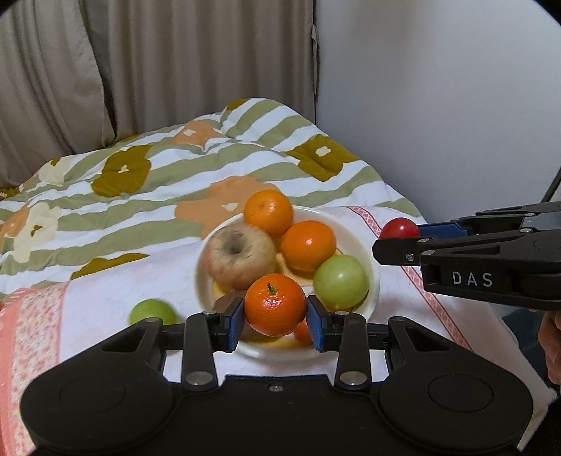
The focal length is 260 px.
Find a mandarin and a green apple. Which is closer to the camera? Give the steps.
Mandarin: at (308, 242), depth: about 27.0 cm
Green apple: at (342, 284), depth: about 23.7 cm
Compare the depths: 23.7 < 27.0
Closer: green apple
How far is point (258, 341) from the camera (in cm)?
22.9
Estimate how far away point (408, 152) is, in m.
0.82
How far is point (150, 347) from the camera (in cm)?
7.5
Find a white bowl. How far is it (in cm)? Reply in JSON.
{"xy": [347, 242], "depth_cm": 30.9}
